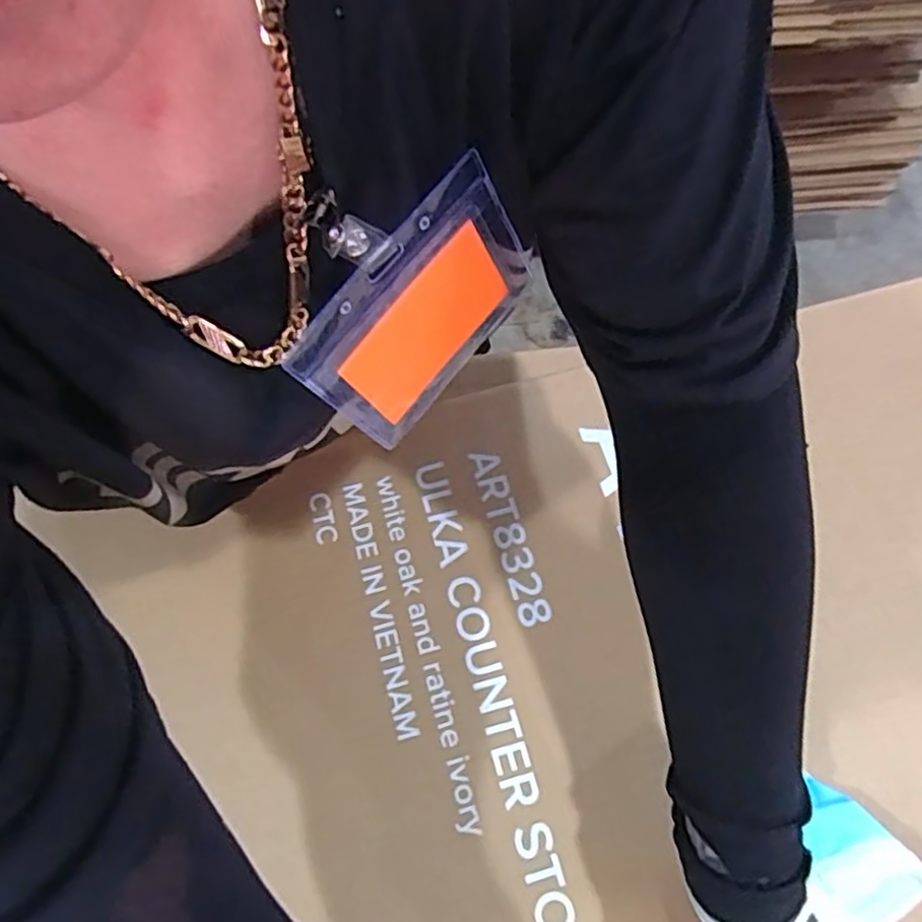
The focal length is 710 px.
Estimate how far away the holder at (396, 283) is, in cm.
27.0
